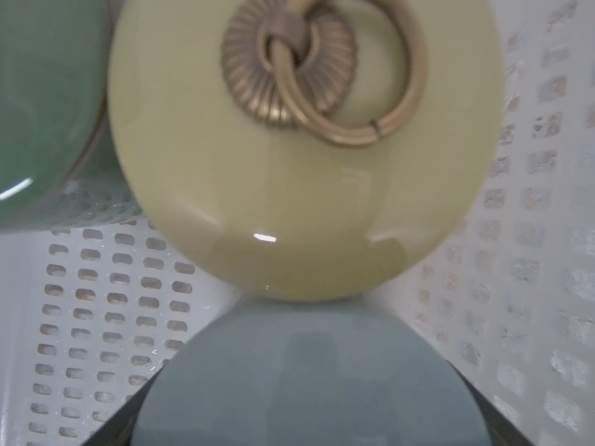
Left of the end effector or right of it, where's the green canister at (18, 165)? It's left for the green canister at (18, 165).
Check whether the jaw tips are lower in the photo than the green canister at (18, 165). Yes.
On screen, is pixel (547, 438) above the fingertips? No.
